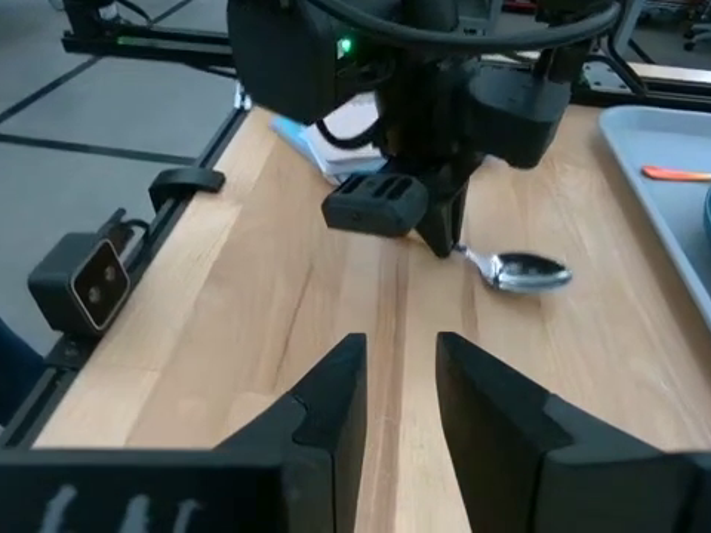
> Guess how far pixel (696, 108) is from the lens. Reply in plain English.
I'd say 22.2 inches.
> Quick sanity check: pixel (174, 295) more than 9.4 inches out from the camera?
yes
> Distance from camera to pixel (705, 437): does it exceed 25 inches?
no
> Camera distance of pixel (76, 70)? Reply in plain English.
It's about 101.3 inches away.
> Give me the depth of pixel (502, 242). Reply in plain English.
It's roughly 14.7 inches from the lens.
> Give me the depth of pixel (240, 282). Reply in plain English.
I'd estimate 12.7 inches.
